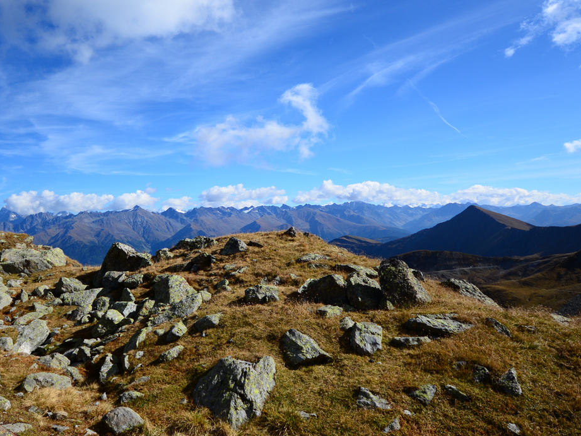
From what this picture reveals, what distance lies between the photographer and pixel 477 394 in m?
18.5

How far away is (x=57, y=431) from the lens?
48.1 ft

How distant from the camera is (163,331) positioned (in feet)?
79.3

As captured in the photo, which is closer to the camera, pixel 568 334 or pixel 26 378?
pixel 26 378

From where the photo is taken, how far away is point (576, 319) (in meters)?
26.4

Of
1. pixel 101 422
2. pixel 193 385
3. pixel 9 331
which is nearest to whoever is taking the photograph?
pixel 101 422

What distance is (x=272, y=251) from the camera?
42.8 metres

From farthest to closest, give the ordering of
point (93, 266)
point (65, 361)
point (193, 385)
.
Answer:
point (93, 266) > point (65, 361) > point (193, 385)

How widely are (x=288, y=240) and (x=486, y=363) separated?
29912 millimetres

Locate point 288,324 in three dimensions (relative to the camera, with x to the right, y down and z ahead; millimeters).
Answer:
(-533, 6614, 24003)

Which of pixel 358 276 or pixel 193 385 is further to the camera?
pixel 358 276

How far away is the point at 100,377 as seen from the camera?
68.1ft

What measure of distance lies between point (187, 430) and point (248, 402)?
2.81 m

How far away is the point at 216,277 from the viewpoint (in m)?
35.8

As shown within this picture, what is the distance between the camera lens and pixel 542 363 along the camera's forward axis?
20649 millimetres

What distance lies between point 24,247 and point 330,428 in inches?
2063

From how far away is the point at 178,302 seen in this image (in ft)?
92.3

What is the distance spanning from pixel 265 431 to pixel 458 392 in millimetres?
8765

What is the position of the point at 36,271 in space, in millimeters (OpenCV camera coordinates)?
(-32555, 6981, 42860)

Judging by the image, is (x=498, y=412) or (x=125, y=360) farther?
(x=125, y=360)

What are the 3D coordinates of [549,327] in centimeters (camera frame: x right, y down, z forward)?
(1398, 595, 2387)

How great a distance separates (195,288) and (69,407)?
16510mm

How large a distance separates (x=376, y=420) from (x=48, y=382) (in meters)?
16.7
